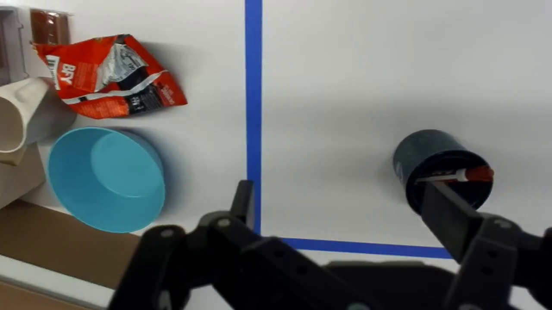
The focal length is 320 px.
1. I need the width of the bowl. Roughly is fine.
The bowl is approximately 7 inches in width.
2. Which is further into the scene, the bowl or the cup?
Looking at the bowl and the cup, the one further back is the bowl.
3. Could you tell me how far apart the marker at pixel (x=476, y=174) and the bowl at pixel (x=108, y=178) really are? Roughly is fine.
Straight-line distance, the marker to the bowl: 22 inches.
